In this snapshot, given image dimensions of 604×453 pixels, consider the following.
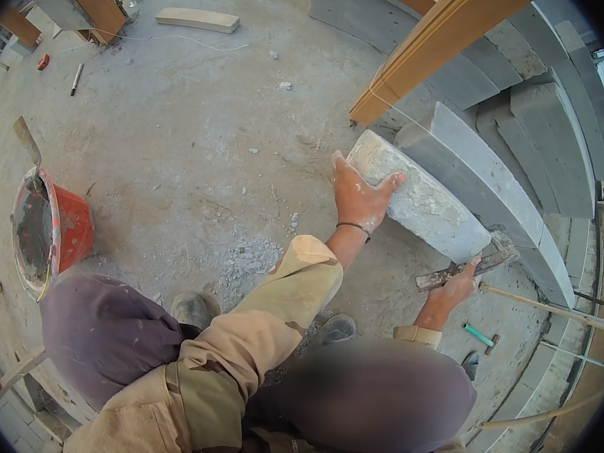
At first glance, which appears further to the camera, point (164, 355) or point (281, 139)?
point (281, 139)

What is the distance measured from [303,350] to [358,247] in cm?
38.2

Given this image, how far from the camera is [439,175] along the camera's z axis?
1.704 feet

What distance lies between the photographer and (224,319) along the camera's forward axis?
23.7 centimetres

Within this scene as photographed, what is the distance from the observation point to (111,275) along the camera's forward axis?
18.13 inches

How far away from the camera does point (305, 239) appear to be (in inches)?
11.50

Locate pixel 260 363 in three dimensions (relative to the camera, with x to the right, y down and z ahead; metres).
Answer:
(-0.045, 0.154, 0.225)

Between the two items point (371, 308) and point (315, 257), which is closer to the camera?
point (315, 257)

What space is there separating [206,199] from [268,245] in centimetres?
18.0

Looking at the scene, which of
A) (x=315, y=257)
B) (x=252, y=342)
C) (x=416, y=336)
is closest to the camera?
(x=252, y=342)

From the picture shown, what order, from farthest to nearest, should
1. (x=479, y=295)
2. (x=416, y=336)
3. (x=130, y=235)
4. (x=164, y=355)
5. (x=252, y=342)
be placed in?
(x=479, y=295), (x=130, y=235), (x=416, y=336), (x=252, y=342), (x=164, y=355)

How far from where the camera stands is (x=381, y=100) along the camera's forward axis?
358mm

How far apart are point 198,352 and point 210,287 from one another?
337 millimetres

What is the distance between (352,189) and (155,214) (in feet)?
1.47

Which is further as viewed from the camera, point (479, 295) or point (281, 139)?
point (479, 295)

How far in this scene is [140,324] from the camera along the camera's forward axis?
16.0cm

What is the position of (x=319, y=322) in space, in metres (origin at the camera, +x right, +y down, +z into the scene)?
(0.046, 0.244, 0.554)

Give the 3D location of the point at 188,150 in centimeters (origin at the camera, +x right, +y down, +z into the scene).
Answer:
(-26.6, -17.9, 48.3)

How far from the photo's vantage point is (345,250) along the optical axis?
0.971ft

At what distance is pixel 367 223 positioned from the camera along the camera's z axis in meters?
0.31

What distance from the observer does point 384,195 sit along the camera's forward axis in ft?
1.06

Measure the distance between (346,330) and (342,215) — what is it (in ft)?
1.09

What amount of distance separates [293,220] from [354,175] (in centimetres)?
23.0
